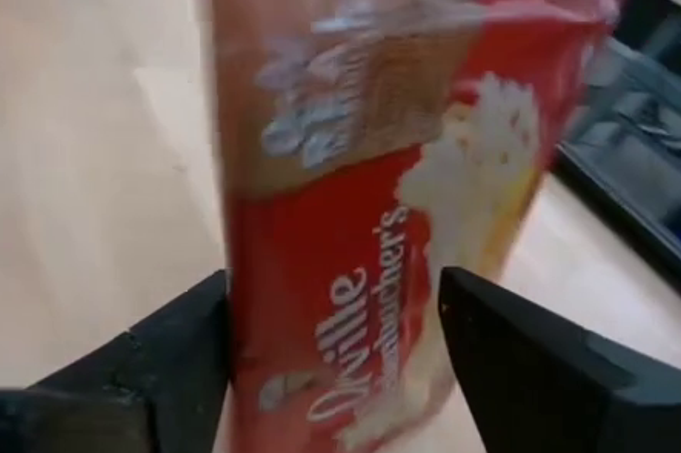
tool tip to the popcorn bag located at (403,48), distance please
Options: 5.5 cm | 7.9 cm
5.5 cm
